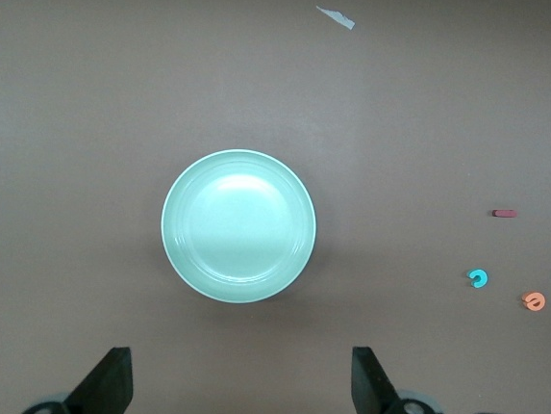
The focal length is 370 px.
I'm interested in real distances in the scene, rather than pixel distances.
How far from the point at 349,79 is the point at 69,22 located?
0.373 meters

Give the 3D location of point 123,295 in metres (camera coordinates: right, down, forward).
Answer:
(-0.210, 0.122, 0.506)

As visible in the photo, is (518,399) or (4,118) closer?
(4,118)

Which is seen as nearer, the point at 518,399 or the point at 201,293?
the point at 201,293

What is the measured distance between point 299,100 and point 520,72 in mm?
289

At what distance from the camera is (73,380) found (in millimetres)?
513

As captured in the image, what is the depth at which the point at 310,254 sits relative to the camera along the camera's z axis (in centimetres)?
47.7

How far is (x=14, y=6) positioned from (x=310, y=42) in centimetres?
38.8

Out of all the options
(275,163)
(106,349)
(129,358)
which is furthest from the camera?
(106,349)

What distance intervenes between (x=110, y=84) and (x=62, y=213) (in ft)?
0.607

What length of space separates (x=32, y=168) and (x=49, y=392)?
0.317 metres

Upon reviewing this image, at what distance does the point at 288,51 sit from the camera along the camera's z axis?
48.7 centimetres

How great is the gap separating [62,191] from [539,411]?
72.8cm

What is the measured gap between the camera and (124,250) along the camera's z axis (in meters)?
0.502

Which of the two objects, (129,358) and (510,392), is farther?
(510,392)

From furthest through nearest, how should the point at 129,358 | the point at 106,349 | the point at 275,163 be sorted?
the point at 106,349
the point at 275,163
the point at 129,358

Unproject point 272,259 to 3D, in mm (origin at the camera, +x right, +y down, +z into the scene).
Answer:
(-4, 70, 498)

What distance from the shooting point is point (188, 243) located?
492 mm

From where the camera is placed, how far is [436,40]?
1.601ft

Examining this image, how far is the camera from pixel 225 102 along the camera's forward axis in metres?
0.491

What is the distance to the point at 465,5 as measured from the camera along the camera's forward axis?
0.485m

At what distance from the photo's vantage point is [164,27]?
483 mm

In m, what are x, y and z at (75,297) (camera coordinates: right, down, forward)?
(-0.278, 0.126, 0.505)
